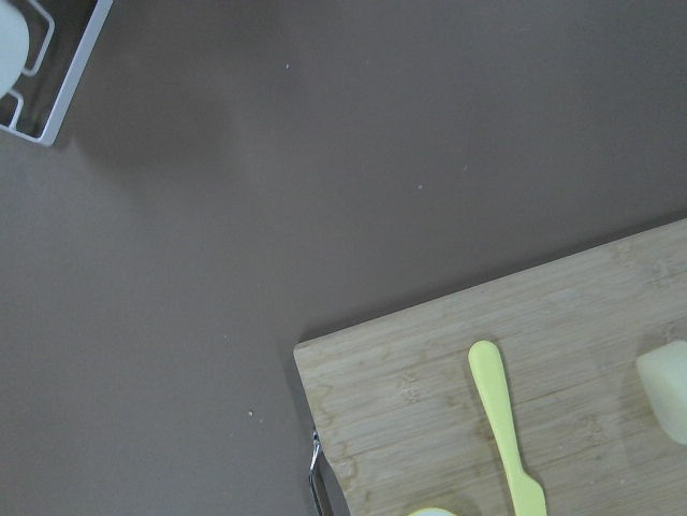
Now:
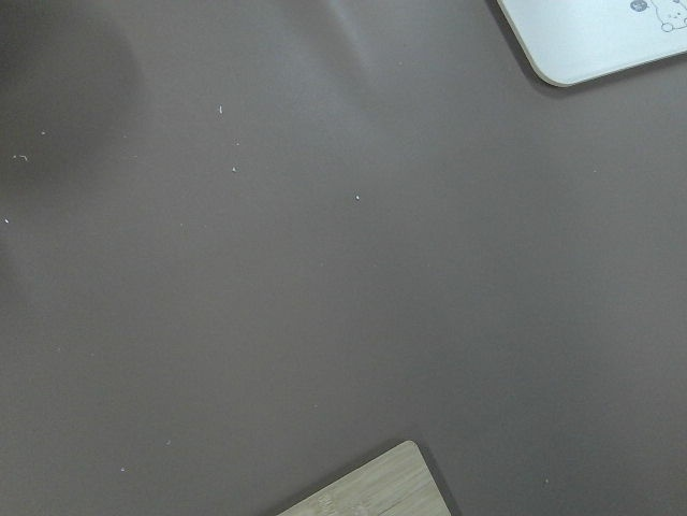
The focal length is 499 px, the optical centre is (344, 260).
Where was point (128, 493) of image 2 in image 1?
[425, 210]
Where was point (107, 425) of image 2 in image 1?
[409, 144]
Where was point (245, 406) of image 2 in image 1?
[544, 146]
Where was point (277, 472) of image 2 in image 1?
[571, 216]
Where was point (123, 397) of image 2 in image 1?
[425, 119]
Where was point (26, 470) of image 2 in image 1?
[336, 174]
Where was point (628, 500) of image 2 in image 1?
out of view
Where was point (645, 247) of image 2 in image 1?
out of view
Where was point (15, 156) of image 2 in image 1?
out of view
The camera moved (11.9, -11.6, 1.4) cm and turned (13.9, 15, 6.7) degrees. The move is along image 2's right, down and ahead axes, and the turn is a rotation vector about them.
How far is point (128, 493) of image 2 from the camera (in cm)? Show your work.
Match in image 1: (425, 210)
Lens distortion: small
Without the rotation = (425, 210) rotated by (-13.9, -15, -6.7) degrees = (294, 331)
Disparity in x = 294 − 128 = 166 px
Pixels from centre = 294 − 344 = -50 px
Depth = (focal length × move right − pixels from centre × move ahead) ÷ disparity = (499 × 11.9 − (-50) × 1.4) ÷ 166 = (5938.1 − (-70)) ÷ 166 = 6008.1 ÷ 166 = 36.2 cm
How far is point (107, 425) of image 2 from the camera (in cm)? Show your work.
Match in image 1: (409, 144)
Lens distortion: small
Without the rotation = (409, 144) rotated by (-13.9, -15, -6.7) degrees = (271, 268)
Disparity in x = 271 − 107 = 164 px
Pixels from centre = 271 − 344 = -73 px
Depth = (focal length × move right − pixels from centre × move ahead) ÷ disparity = (499 × 11.9 − (-73) × 1.4) ÷ 164 = (5938.1 − (-102.2)) ÷ 164 = 6040.3 ÷ 164 = 36.8 cm
